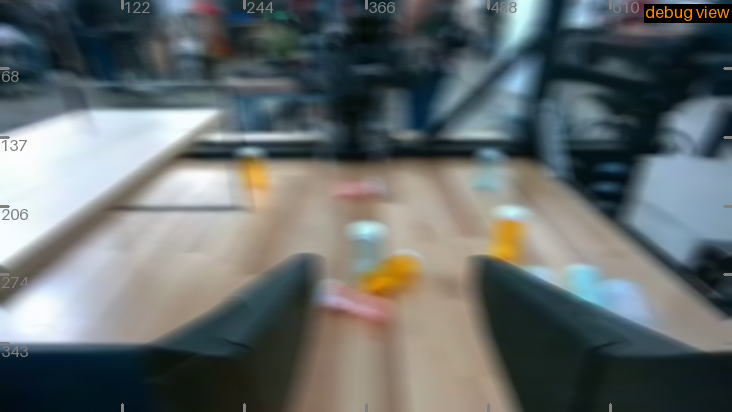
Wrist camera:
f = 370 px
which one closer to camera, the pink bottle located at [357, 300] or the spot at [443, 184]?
the pink bottle located at [357, 300]
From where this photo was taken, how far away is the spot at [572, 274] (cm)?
approximately 38.4 cm
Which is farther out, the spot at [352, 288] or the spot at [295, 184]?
the spot at [295, 184]
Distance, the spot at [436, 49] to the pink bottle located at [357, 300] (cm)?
approximately 38.5 cm
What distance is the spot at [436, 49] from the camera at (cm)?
approximately 53.9 cm
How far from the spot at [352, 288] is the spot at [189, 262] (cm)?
approximately 20.0 cm
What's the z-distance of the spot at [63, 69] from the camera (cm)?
approximately 401.9 cm
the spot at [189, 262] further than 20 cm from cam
yes
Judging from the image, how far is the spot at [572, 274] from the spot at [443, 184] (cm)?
approximately 29.2 cm
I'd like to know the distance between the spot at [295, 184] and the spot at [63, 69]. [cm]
approximately 489.9 cm
